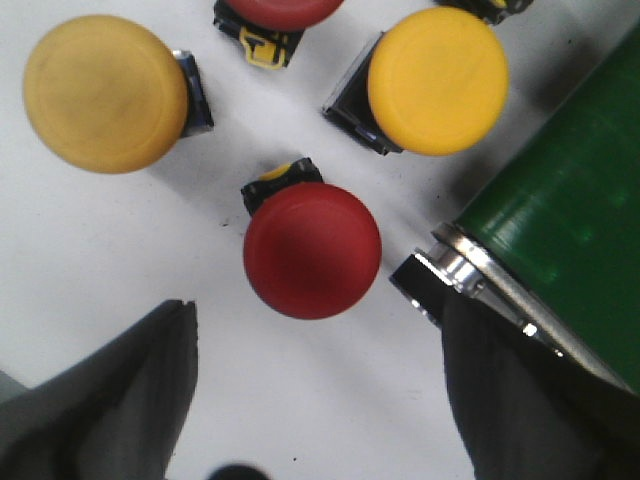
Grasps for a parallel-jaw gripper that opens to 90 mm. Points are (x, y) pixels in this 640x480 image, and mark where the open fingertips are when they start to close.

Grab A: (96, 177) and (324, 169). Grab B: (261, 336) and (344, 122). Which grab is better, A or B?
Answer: B

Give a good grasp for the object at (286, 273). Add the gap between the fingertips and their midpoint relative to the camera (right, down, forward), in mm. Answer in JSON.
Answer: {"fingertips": [[217, 271], [386, 190]], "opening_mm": 62, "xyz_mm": [-6, 4, 161]}

